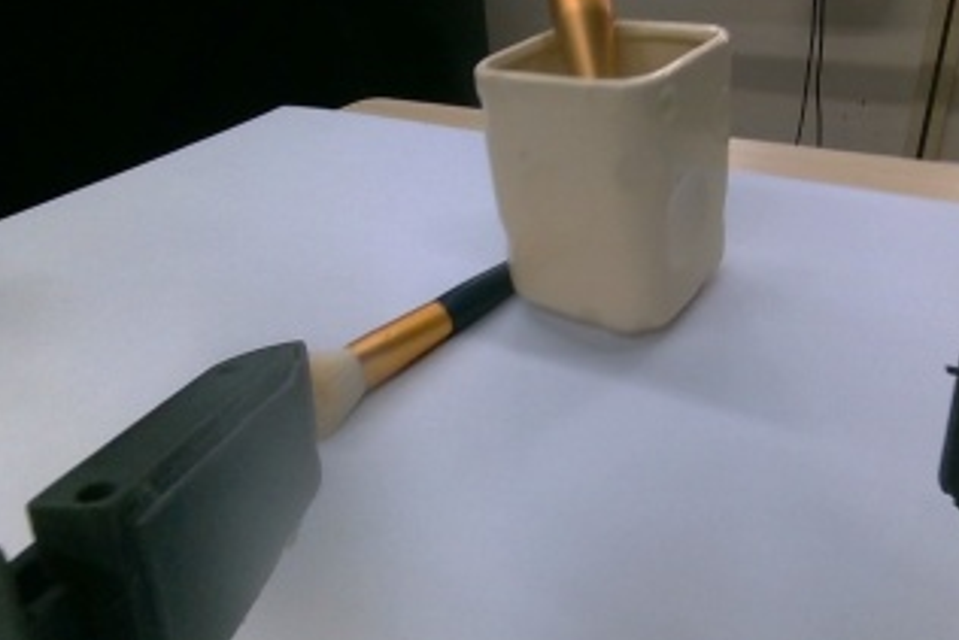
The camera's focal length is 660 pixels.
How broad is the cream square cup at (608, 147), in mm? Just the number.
96
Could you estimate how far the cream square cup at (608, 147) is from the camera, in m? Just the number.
0.226
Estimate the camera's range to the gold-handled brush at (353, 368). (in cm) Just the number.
25.3
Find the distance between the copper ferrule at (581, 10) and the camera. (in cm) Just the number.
26.5
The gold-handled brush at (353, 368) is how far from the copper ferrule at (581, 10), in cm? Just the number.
16.8
